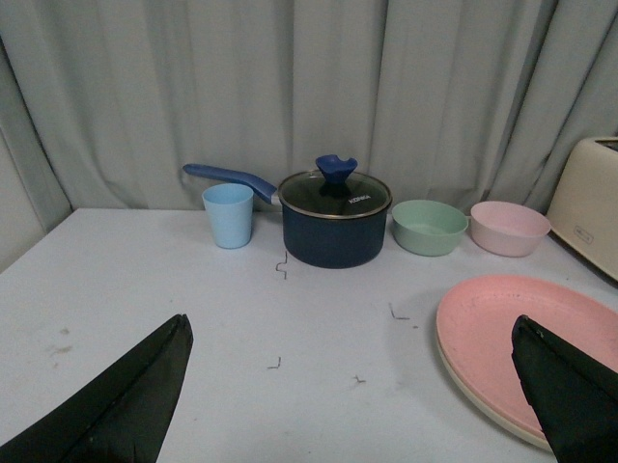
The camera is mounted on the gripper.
Tell me which of the surface at <21, 219> and the pink plate near <483, 333> is more distant from the lens.
Answer: the surface at <21, 219>
how far is it the pink plate near <483, 333> to the surface at <512, 101>
Answer: about 0.352 m
Work out how far the surface at <409, 202> is from the surface at <21, 219>.
Answer: about 0.621 m
What's the straight distance from the surface at <273, 32> over to the surface at <414, 370>?
Answer: about 0.466 m
how far away is the surface at <418, 182> from the surface at <485, 293>
Answer: about 0.234 m
What's the distance to the surface at <409, 202> from the camera position?
Answer: about 0.654 m
From the camera, how far is the surface at <273, 32>?
Answer: about 0.524 m
